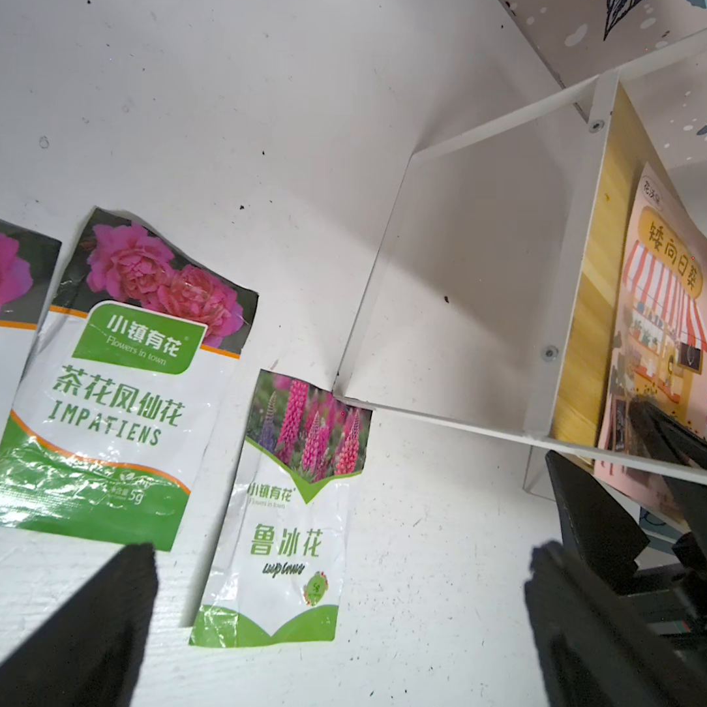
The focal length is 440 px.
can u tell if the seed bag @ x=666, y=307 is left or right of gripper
right
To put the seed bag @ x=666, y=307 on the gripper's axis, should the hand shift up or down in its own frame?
down
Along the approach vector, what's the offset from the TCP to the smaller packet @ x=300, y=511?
5.6 in
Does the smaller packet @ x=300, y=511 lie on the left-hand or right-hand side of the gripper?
left
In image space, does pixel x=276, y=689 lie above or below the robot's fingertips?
below
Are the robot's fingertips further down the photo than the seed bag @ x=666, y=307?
yes
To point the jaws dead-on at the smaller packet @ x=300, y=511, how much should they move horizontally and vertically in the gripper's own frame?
1.1 in to the left and 6.2 in down
